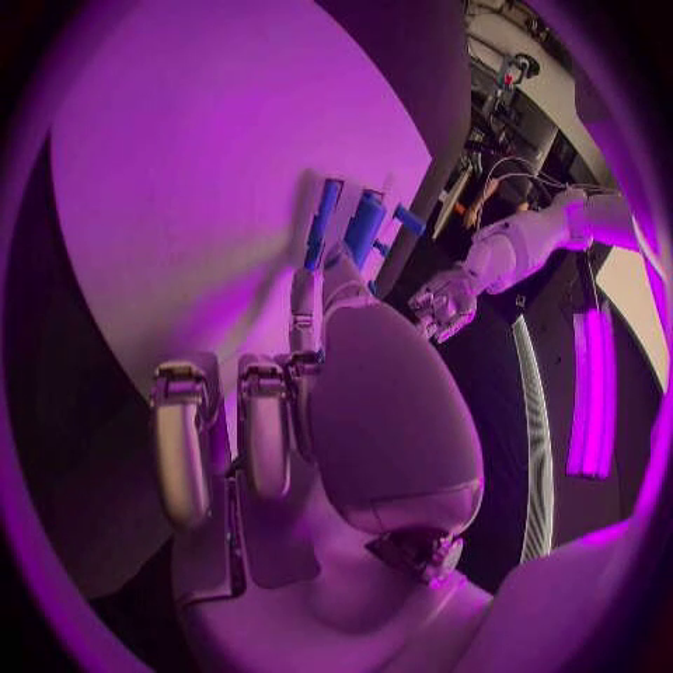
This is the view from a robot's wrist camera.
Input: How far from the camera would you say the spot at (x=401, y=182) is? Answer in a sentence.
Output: It's about 20.6 centimetres away.
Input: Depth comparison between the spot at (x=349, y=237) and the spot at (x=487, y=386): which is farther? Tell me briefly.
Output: The spot at (x=487, y=386).
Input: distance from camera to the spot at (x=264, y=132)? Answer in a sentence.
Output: It's 6.2 centimetres away.
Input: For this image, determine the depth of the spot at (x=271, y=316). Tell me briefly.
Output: Estimated at 15.1 centimetres.
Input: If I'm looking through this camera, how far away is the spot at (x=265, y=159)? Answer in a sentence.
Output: I'd say 7.1 centimetres.
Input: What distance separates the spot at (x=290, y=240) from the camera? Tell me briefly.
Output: Estimated at 12.0 centimetres.
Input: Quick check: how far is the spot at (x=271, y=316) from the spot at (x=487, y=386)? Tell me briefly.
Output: Around 192.8 centimetres.
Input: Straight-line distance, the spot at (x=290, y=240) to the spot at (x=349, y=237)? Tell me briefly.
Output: Roughly 4.7 centimetres in a straight line.
